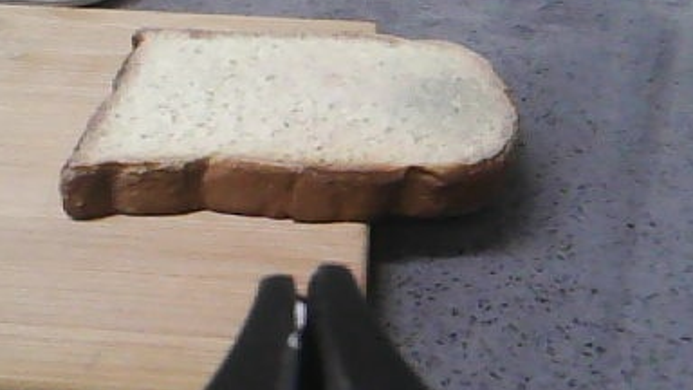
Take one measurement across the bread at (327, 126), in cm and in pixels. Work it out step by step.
Physical span ~ 13.5 cm
Edge pixels: (90, 123), (517, 130)
Apparent span = sqrt((517 - 90)**2 + (130 - 123)**2) = 427 px
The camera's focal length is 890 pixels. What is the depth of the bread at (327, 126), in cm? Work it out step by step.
Distance from the camera = focal length * physical span / apparent span = 890 * 13.5 / 427 = 28.1 cm
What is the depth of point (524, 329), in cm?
24.6
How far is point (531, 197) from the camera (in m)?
0.307
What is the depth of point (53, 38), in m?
0.389
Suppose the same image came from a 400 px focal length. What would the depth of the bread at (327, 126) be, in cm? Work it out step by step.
Distance from the camera = focal length * physical span / apparent span = 400 * 13.5 / 427 = 12.6 cm
